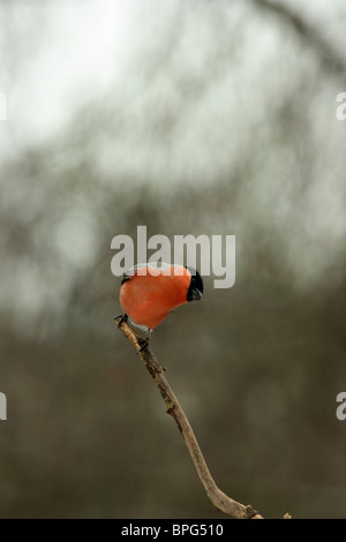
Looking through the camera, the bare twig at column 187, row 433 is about 35.9 inches away.
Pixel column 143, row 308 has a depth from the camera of 37.7 inches.
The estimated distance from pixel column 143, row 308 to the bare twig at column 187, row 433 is 5.7 inches.
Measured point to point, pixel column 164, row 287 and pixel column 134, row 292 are 1.6 inches apart.
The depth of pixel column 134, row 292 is 38.0 inches.
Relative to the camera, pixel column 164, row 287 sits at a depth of 37.0 inches.
